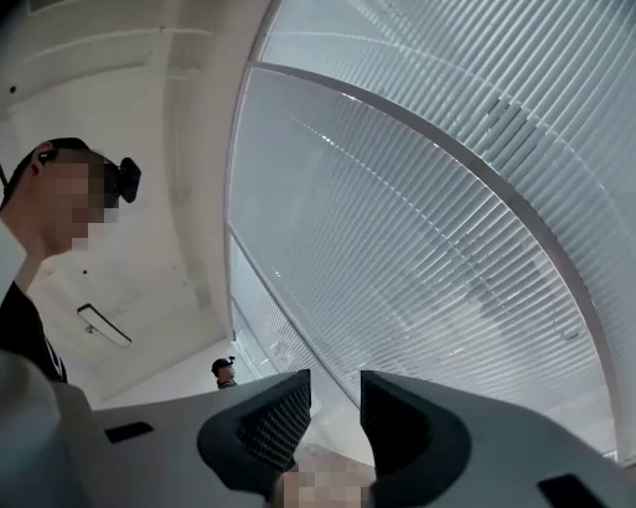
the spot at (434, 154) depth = 321 mm
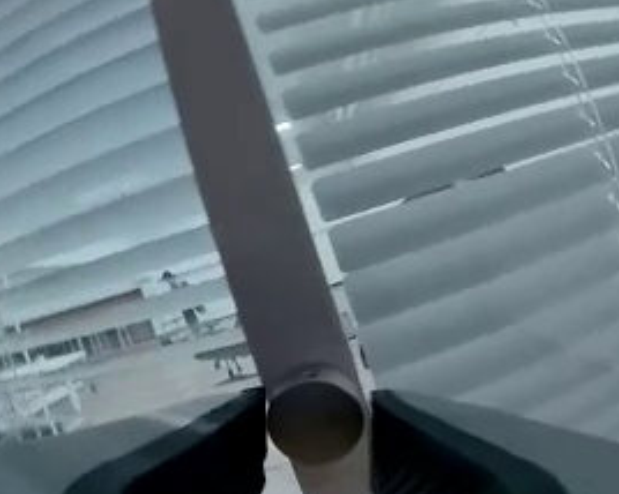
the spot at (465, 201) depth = 139 mm
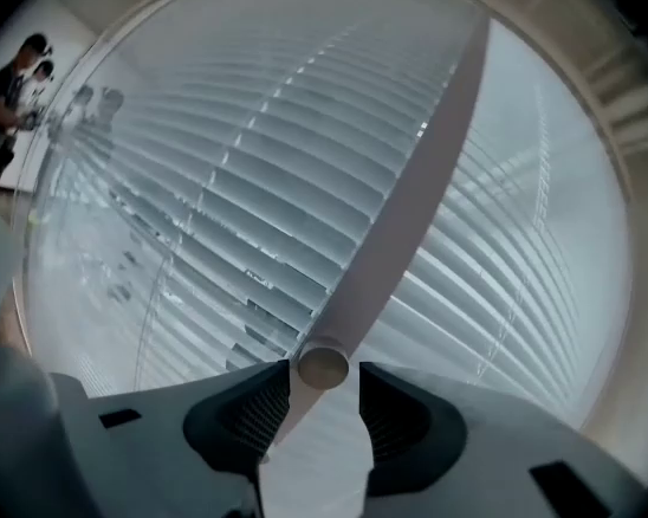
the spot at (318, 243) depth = 141 mm
